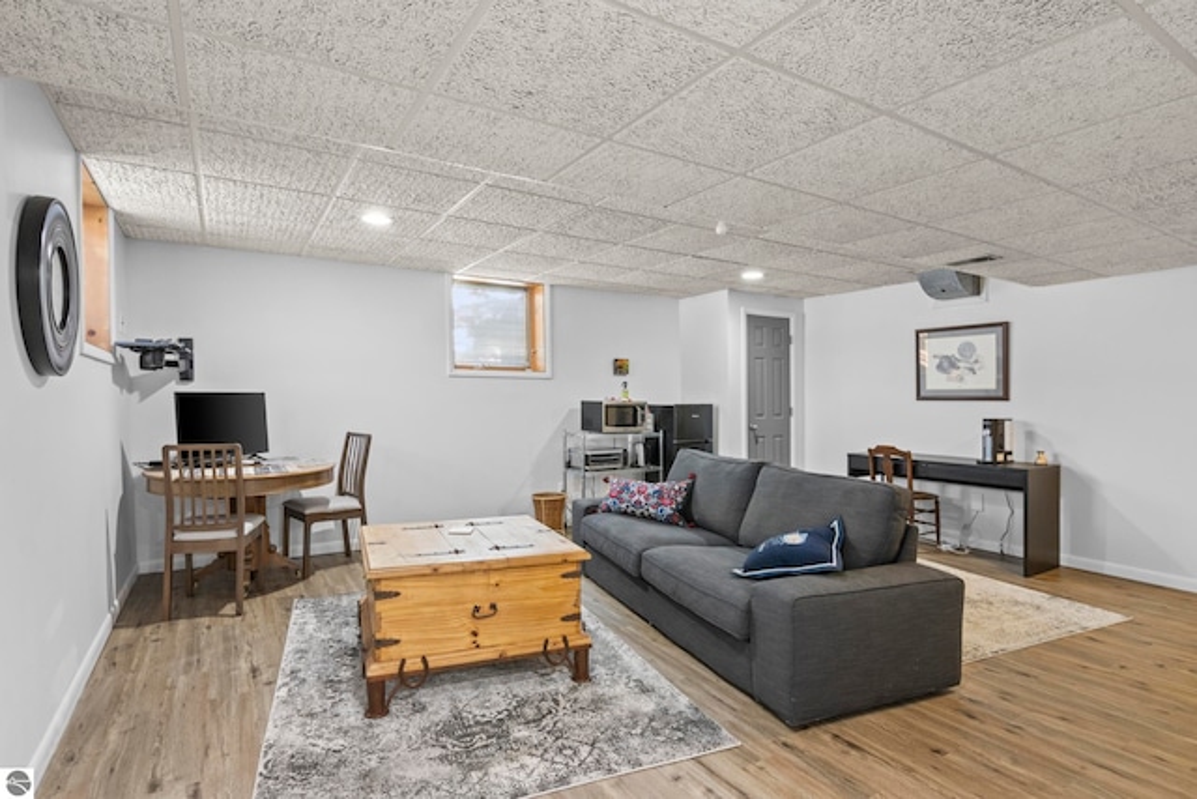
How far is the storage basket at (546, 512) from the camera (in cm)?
567.2
